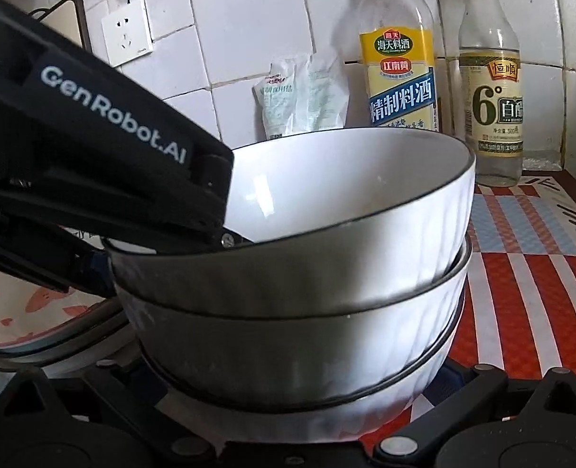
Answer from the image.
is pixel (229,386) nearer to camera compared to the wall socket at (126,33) Yep
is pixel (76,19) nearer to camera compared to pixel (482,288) Nope
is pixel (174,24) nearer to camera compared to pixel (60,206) Nope
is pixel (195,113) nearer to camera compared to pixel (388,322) Nope
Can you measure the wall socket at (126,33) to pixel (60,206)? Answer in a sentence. The Euclidean distance from the wall socket at (126,33) to pixel (60,206) measures 50 centimetres.
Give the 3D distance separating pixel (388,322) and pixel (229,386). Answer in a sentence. Measured point to point, pixel (388,322) and pixel (229,386) are 4 centimetres apart.
